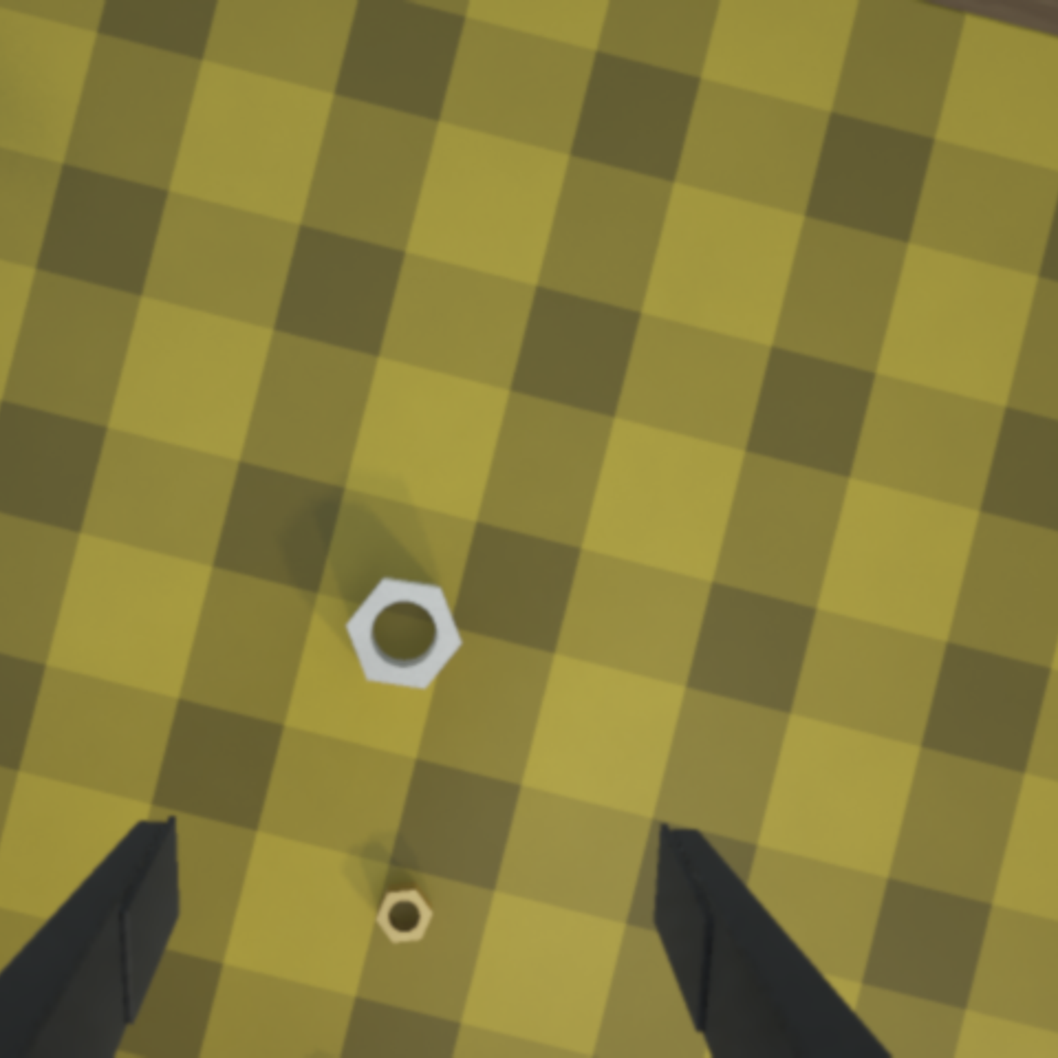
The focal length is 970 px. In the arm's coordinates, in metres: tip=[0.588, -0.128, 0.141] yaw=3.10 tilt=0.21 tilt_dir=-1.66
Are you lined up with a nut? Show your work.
Nut: at (395, 666)
Going straight down, the gripper lands at: (415, 745)
Gap right in the image ≈ -0.004 m
Gap up in the image ≈ 0.018 m
Image right, in the arm's axes = (cos(yaw), sin(yaw)) = (cos(3.10), sin(3.10)) = (-0.999, 0.042)
Image up, in the arm's axes = (-sin(yaw), cos(yaw)) = (-0.042, -0.999)
Move = gap right · image right + gap up · image up = -0.004 · (-0.999, 0.042) + 0.018 · (-0.042, -0.999) = (0.003, -0.018) m
Goal = tip + move = (0.588, -0.128) + (0.003, -0.018) = (0.591, -0.146) m
Length of the move = √(0.003² + (-0.018)²) = 0.018 m
Lined up (within 0.02 m)? 0.018 < 0.02, so yes
